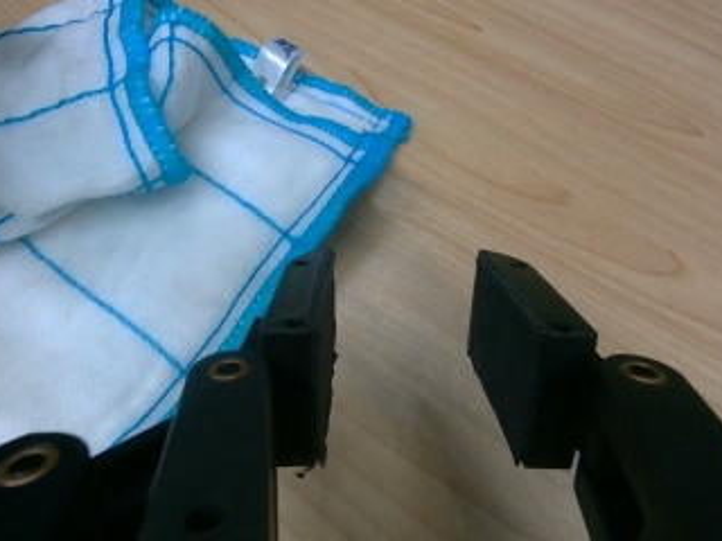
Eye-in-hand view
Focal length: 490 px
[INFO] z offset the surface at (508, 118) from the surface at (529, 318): 114 millimeters
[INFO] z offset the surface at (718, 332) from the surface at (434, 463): 20 millimeters
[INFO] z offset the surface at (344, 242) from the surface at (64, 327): 33 millimeters
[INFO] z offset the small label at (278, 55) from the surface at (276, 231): 38 millimeters
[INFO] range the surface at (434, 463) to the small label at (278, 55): 151 millimeters
